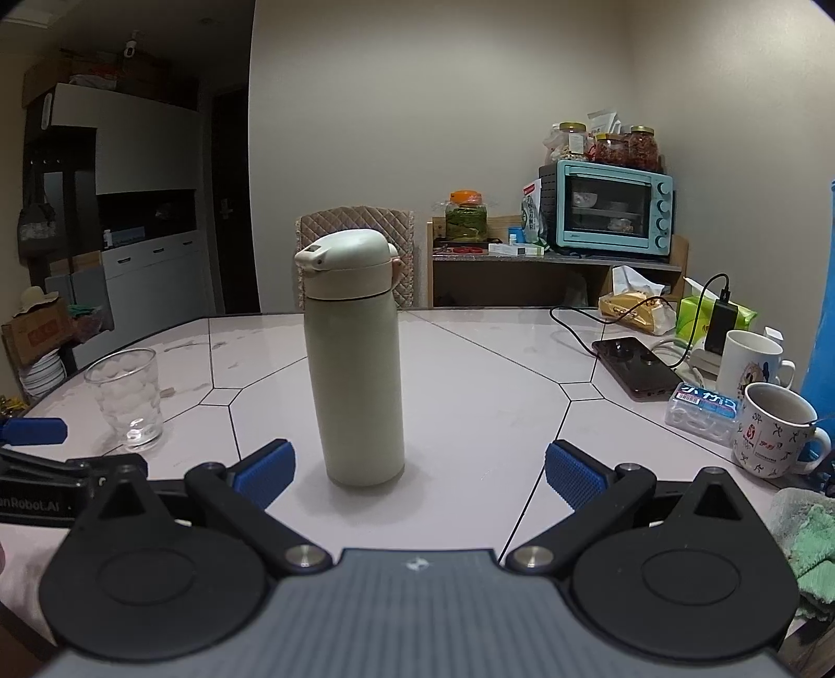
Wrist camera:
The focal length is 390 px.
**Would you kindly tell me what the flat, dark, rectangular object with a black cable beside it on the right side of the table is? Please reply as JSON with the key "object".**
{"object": "smartphone"}

**How much distance separates the camera from the cream bottle at (358,365) in millimeters?**
256 mm

**Could you figure out which of the dark phone at (633,373) and the turquoise toaster oven at (608,210) is farther away?**
the turquoise toaster oven

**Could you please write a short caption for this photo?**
A robot gripper faces a pale green bottle standing on a white table in a home.

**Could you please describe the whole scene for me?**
A gripper with blue pads is open in front of a white table with dark seams, where a tall bottle stands between a clear glass on the left and a phone, mugs and tissues on the right. Behind the table are a quilted chair and a shelf holding a light blue toaster oven with jars on top. Cabinets and a dark doorway are visible in the left background.

